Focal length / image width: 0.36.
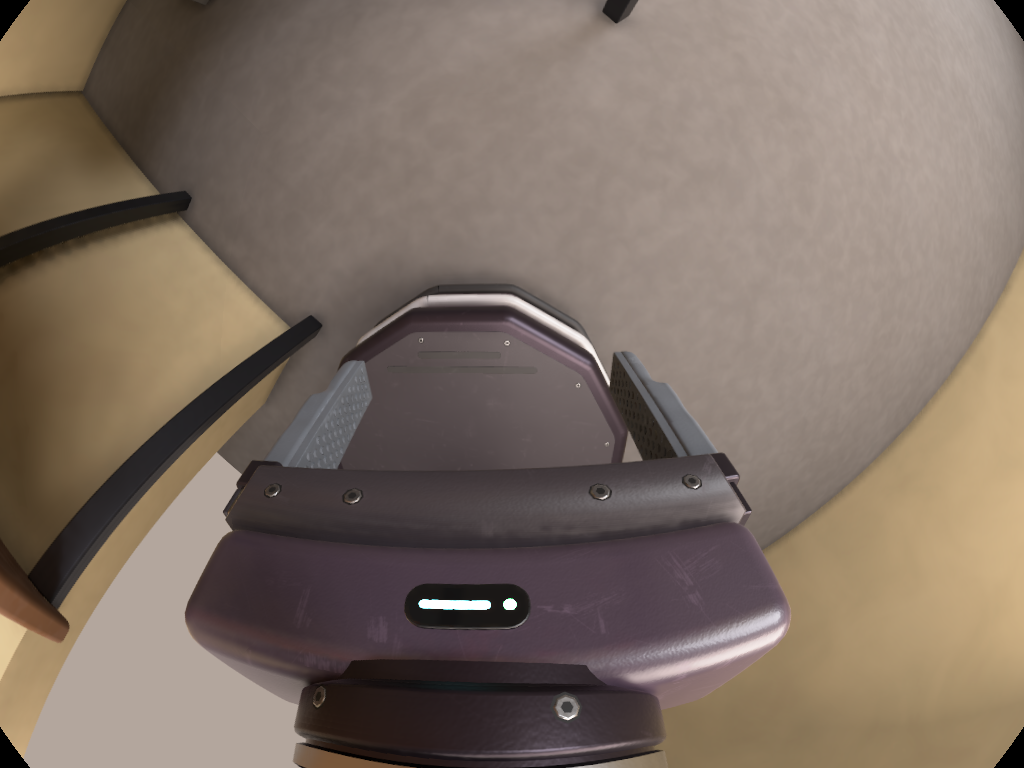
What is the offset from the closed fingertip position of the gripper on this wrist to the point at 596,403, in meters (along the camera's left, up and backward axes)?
(-0.132, -0.032, -0.361)

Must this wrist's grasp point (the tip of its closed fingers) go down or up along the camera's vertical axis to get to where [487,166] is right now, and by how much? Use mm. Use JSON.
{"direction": "up", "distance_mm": 395}

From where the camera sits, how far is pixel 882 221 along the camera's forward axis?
54.9 centimetres

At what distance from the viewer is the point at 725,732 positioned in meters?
0.685

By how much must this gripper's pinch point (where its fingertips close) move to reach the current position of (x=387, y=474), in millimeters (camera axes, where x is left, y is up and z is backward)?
(16, -24, 88)

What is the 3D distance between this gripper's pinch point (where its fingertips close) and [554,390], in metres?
0.361

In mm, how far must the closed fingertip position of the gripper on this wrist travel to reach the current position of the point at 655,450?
80

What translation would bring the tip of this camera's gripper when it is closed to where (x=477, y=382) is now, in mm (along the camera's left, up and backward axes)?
(37, -2, -352)

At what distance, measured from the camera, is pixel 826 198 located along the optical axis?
557mm

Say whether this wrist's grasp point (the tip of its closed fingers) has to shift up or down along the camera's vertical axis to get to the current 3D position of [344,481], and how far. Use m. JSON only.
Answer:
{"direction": "down", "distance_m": 0.025}

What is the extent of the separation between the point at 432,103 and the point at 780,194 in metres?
0.730

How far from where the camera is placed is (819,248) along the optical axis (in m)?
0.615

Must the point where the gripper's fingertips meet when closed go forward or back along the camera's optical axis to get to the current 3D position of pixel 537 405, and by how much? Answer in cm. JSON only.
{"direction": "forward", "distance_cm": 36.6}

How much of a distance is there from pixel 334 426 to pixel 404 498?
68 millimetres

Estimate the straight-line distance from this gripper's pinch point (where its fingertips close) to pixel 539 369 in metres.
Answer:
0.343

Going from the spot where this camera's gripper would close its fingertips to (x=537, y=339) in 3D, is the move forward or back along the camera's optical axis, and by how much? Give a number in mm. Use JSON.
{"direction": "forward", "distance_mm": 322}

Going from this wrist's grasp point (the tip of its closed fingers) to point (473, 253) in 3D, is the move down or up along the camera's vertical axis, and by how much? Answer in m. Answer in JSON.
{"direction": "up", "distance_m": 0.246}

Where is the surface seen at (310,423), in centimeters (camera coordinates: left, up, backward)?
(6.9, -1.3, -11.3)

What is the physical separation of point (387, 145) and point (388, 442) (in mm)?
550

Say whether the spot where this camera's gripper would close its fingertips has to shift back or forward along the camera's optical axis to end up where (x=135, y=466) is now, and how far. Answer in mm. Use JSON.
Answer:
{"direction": "forward", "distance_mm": 114}
